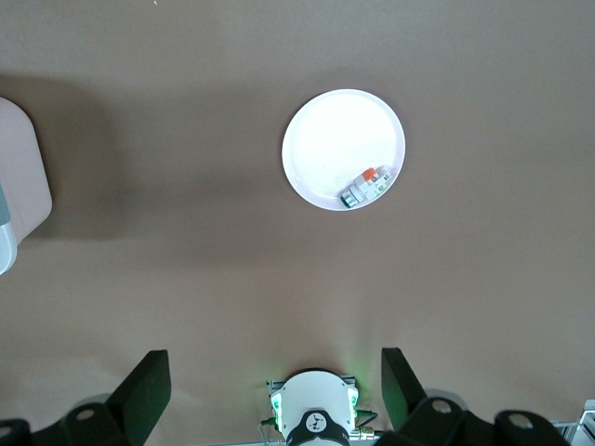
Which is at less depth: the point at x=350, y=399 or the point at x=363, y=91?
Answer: point at x=363, y=91
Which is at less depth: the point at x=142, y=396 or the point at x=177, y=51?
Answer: point at x=142, y=396
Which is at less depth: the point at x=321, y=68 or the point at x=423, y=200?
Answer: point at x=321, y=68
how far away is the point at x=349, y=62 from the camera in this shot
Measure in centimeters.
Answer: 49.9
